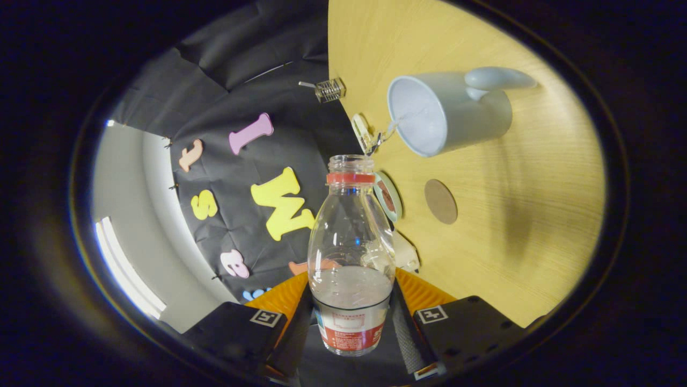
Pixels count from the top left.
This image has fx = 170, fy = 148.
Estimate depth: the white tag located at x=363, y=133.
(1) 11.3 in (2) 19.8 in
2

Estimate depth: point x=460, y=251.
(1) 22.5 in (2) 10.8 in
2

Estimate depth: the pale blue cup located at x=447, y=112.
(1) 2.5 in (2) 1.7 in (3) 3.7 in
1

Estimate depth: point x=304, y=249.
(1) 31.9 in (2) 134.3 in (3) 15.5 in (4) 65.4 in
1

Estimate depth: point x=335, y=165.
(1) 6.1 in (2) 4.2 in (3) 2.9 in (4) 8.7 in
2

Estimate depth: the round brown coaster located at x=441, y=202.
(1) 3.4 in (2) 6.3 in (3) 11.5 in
3

